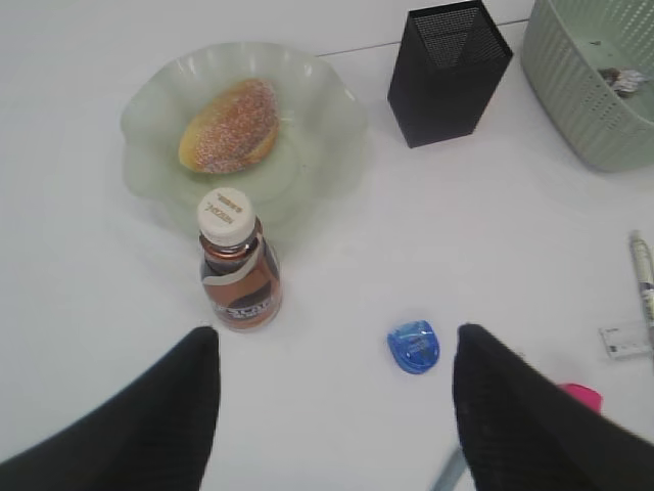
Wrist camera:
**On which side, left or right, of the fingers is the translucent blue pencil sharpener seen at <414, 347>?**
Right.

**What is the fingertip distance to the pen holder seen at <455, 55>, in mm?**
440 mm.

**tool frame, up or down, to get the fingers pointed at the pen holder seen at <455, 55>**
Up.

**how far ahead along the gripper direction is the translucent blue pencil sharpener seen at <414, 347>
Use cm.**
24.0 cm.

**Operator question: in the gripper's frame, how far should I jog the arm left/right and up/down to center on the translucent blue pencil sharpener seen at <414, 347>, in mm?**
65 mm right, 160 mm down.

